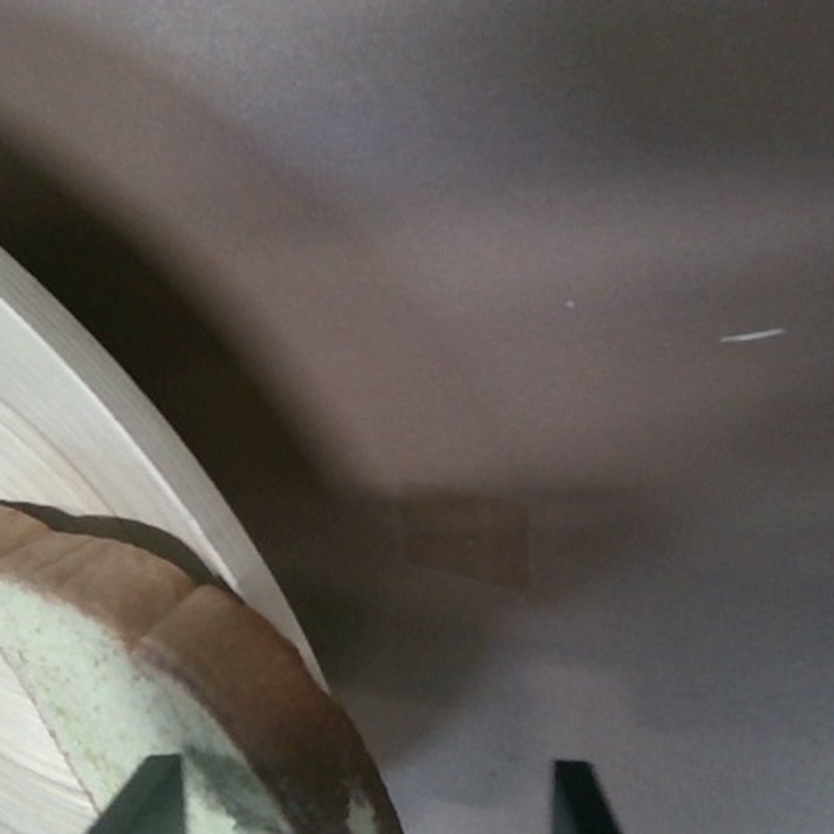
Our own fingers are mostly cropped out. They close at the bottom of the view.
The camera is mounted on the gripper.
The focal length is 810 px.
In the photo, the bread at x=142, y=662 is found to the left of the gripper.
